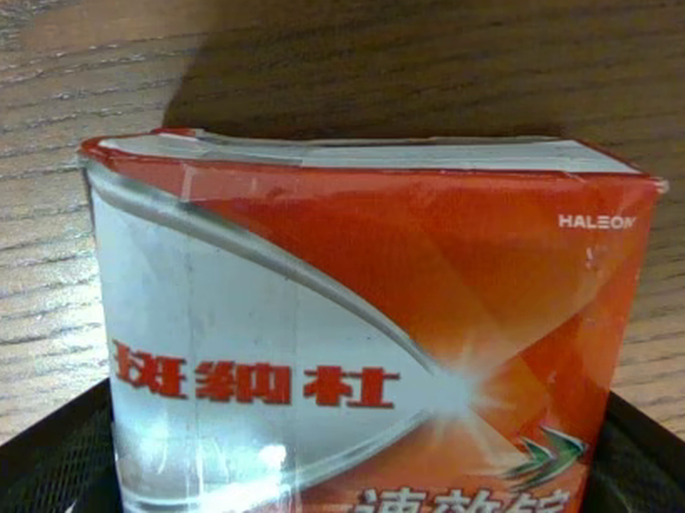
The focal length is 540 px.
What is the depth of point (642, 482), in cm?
6.0
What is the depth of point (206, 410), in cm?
6.8
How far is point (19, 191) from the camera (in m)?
0.094
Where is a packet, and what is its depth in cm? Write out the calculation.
Location: (368, 289)
Endpoints: (106, 321), (625, 321)
Apparent size = 625 − 106 = 519 px
Real size ≈ 6.5 cm
Depth = focal length × real size ÷ apparent size = 540 × 6.5 ÷ 519 = 6.8 cm
